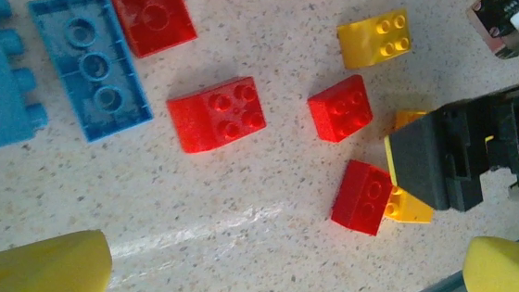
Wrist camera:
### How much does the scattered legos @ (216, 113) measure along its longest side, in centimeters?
5.0

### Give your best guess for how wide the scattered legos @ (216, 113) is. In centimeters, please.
3.2

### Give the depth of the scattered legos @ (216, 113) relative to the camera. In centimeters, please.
19.7

